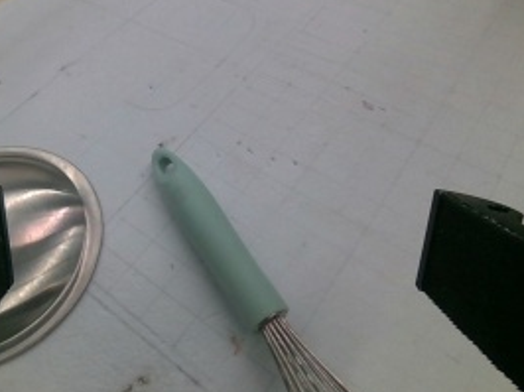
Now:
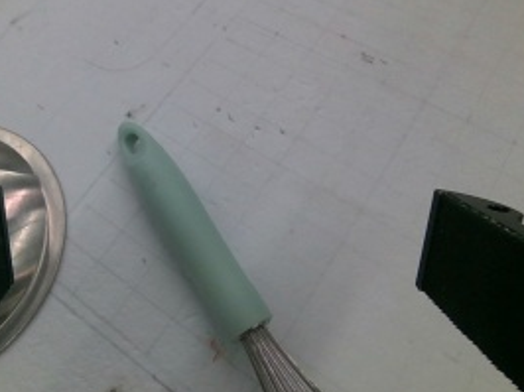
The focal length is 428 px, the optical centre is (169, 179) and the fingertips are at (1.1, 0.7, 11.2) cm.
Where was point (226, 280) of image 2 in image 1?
[247, 277]
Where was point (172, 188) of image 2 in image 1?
[199, 200]
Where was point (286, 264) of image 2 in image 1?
[300, 272]
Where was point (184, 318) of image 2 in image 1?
[207, 316]
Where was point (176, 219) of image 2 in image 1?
[203, 226]
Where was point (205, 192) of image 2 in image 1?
[228, 210]
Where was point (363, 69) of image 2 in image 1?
[364, 114]
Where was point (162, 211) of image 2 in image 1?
[190, 220]
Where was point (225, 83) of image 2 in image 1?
[245, 122]
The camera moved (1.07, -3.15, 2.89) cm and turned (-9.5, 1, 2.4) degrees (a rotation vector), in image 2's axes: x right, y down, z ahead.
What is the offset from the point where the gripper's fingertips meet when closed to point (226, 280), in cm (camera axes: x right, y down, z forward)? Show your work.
Same point in image 1: (247, 277)
Lens distortion: small
With the camera's turn undone = (247, 277) rotated by (9.5, -1, -2.4) degrees = (240, 201)
Parallax in y = 201 − 280 = -79 px
Pixels from centre = 201 − 179 = 22 px
Depth = (focal length × move down − pixels from centre × move ahead) ÷ parallax = (428 × (-3.15) − 22 × 2.89) ÷ (-79) = (-1348.2 − 63.58) ÷ (-79) = -1411.78 ÷ (-79) = 17.9 cm
Right of the camera = (x − centre x) × depth ÷ focal length = (226 − 169) × 17.9 ÷ 428 = 2.4 cm
Down from the camera = (y − centre y) × depth ÷ focal length = (280 − 179) × 17.9 ÷ 428 = 4.2 cm
Offset = (right, down, depth) − fingertips = (2.4, 4.2, 17.9) − (1.1, 0.7, 11.2) = (1.3, 3.5, 6.7) cm
If I closed now, would that point be between the fingertips? no
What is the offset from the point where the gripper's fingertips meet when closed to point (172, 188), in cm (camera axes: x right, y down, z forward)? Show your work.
Same point in image 1: (199, 200)
Lens distortion: small
With the camera's turn undone = (199, 200) rotated by (9.5, -1, -2.4) degrees = (191, 128)
Parallax in y = 128 − 188 = -60 px
Pixels from centre = 128 − 179 = -51 px
Depth = (focal length × move down − pixels from centre × move ahead) ÷ parallax = (428 × (-3.15) − (-51) × 2.89) ÷ (-60) = (-1348.2 − (-147.39)) ÷ (-60) = -1200.81 ÷ (-60) = 20.0 cm
Right of the camera = (x − centre x) × depth ÷ focal length = (172 − 169) × 20.0 ÷ 428 = 0.1 cm
Down from the camera = (y − centre y) × depth ÷ focal length = (188 − 179) × 20.0 ÷ 428 = 0.4 cm
Offset = (right, down, depth) − fingertips = (0.1, 0.4, 20.0) − (1.1, 0.7, 11.2) = (-1.0, -0.3, 8.8) cm
If I closed now, would that point be between the fingertips? no
